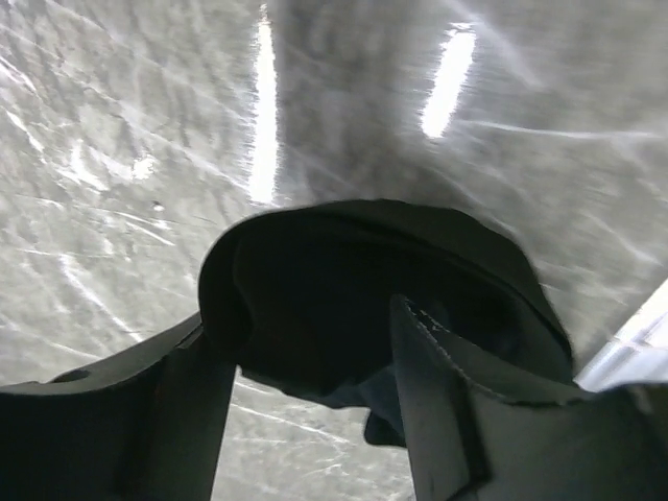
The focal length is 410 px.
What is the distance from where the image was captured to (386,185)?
0.185 metres

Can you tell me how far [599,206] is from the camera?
18.7cm

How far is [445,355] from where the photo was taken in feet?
0.290

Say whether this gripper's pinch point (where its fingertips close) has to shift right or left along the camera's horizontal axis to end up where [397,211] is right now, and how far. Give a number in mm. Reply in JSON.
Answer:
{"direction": "right", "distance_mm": 34}

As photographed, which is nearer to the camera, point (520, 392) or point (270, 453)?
point (520, 392)

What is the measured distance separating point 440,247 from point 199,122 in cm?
11.4

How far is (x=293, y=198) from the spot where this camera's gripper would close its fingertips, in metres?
0.062

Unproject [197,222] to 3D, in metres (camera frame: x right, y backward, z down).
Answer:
(-0.067, -0.203, -0.015)

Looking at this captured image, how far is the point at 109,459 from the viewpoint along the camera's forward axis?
6.4cm

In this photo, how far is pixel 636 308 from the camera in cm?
22.7

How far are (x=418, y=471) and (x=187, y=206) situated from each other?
153mm

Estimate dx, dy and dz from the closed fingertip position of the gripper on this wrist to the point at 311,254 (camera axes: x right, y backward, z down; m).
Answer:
(-0.003, -0.026, -0.017)

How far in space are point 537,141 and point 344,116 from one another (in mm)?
80

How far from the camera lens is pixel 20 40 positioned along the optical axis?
15.3 cm

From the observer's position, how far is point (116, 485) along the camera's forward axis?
7.0cm

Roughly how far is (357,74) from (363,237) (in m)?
0.064

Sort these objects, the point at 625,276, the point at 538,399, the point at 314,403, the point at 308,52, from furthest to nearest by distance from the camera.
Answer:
the point at 314,403 > the point at 625,276 > the point at 308,52 > the point at 538,399

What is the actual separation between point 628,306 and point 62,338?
35.0 centimetres

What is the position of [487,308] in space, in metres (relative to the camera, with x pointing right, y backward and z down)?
(0.073, -0.192, 0.026)

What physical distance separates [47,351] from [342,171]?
24.6 centimetres

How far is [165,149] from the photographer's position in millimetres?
179

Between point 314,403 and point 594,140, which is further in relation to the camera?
point 314,403

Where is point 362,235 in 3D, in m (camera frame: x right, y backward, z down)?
(0.013, -0.173, -0.008)

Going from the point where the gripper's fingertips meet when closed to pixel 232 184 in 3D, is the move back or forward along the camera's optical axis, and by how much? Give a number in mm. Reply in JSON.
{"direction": "forward", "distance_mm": 40}

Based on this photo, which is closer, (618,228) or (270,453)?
(618,228)

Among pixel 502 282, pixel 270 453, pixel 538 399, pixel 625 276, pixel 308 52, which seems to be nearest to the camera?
pixel 538 399

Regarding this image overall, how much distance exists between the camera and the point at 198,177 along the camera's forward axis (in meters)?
0.187
